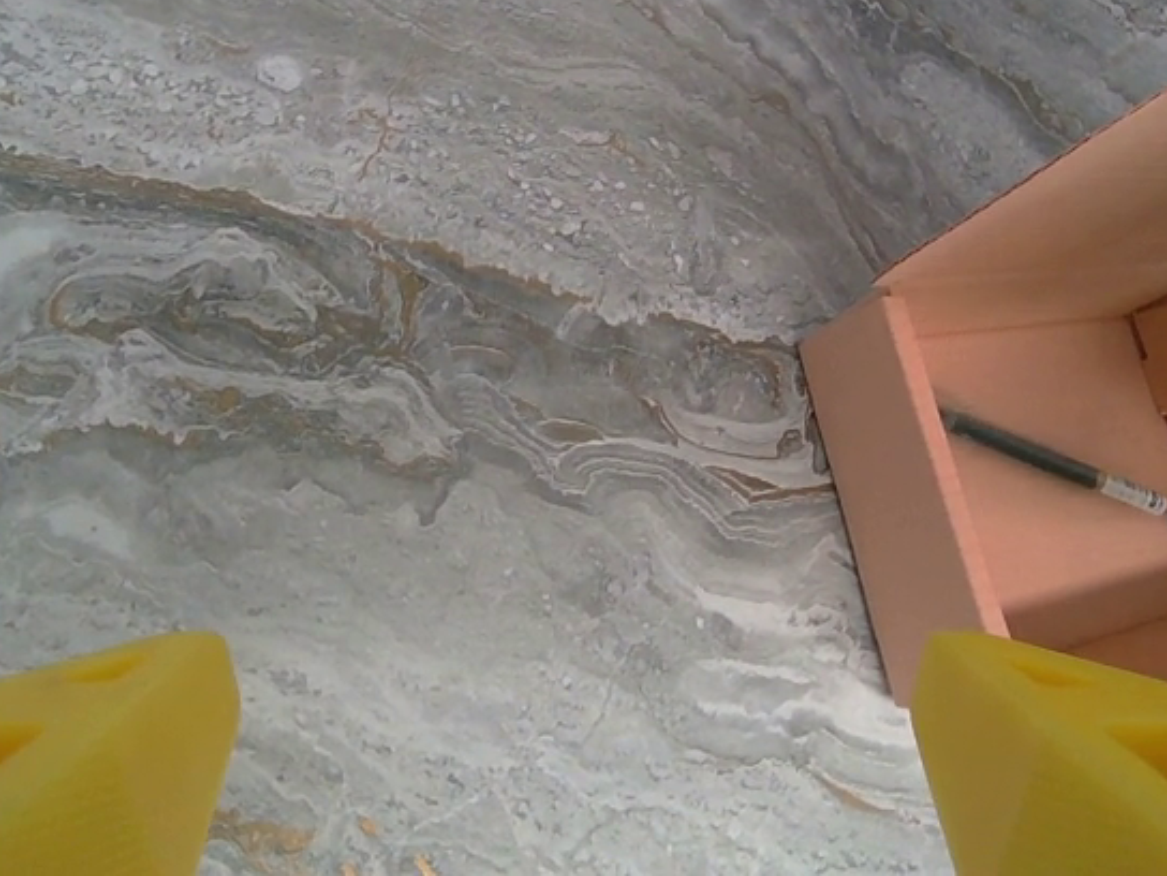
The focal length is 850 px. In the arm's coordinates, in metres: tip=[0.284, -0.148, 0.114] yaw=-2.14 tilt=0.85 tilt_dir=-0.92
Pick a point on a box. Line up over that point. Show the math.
Box: at (1069, 316)
Where the gripper would land: (402, 668)
Offset right in the picture ≈ 0.215 m
Offset up in the picture ≈ 0.110 m
Picture right, in the arm's axes = (cos(yaw), sin(yaw)) = (cos(-2.14), sin(-2.14)) = (-0.539, -0.842)
Picture up, in the arm's axes = (-sin(yaw), cos(yaw)) = (0.842, -0.539)
Move = offset right * picture right + offset up * picture up = 0.215 * (-0.539, -0.842) + 0.110 * (0.842, -0.539) = (-0.023, -0.240) m
Target = tip + move = (0.284, -0.148) + (-0.023, -0.240) = (0.261, -0.388) m
Length of the move = sqrt((-0.023)^2 + (-0.240)^2) = 0.241 m
Lined up to begin with (within 0.02 m)? 0.241 >= 0.02, so no
